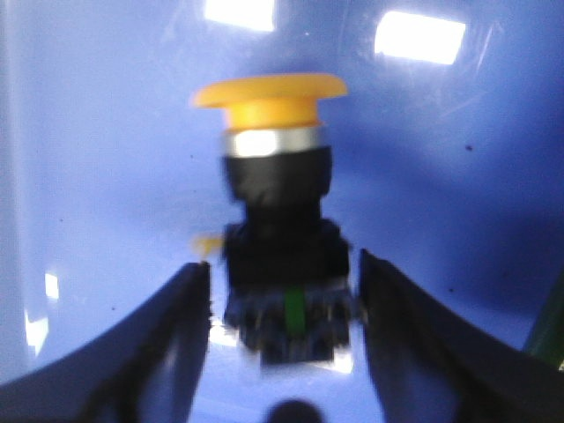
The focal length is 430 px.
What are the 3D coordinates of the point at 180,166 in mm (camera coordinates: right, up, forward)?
(-38, 10, 162)

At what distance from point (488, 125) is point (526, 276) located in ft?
0.176

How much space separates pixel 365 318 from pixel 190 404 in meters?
0.048

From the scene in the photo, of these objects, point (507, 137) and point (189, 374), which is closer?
point (189, 374)

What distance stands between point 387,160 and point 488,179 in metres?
0.032

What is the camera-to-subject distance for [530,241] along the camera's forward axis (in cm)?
14.4

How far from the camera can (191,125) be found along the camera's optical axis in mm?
156

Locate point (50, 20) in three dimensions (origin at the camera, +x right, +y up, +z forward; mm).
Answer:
(-77, 57, 145)

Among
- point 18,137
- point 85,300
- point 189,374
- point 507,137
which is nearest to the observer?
point 189,374

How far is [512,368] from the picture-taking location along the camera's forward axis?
0.065 metres

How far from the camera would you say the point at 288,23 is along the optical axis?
0.450 feet

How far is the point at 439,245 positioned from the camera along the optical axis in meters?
0.152

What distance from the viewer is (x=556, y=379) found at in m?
0.061

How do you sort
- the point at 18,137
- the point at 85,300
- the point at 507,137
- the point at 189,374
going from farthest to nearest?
the point at 85,300, the point at 18,137, the point at 507,137, the point at 189,374

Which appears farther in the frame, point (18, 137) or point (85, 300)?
point (85, 300)

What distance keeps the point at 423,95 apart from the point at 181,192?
0.305 feet

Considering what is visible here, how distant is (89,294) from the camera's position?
0.186 metres

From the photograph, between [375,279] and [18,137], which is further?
[18,137]

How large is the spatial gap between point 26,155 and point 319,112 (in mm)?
109

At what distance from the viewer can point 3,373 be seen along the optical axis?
7.70 inches

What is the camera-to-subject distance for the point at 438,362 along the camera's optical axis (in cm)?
7.1

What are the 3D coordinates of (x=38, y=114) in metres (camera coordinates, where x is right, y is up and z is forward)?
(-0.087, 0.028, 0.156)

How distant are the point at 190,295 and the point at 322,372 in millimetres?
115
